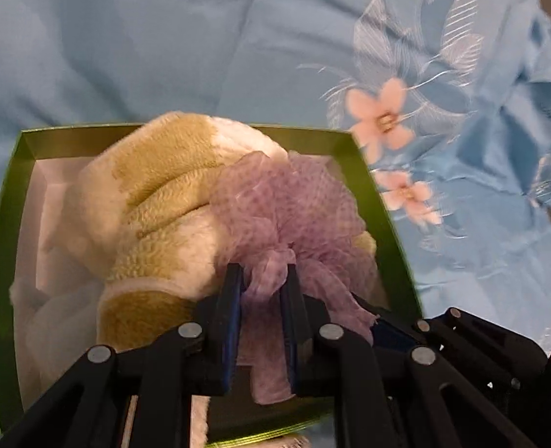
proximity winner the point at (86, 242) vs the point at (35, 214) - The point at (86, 242).
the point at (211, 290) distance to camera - 4.4 inches.
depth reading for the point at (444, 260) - 12.0 inches.
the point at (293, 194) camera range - 5.1 inches.
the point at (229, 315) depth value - 3.4 inches.
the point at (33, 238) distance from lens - 6.8 inches.
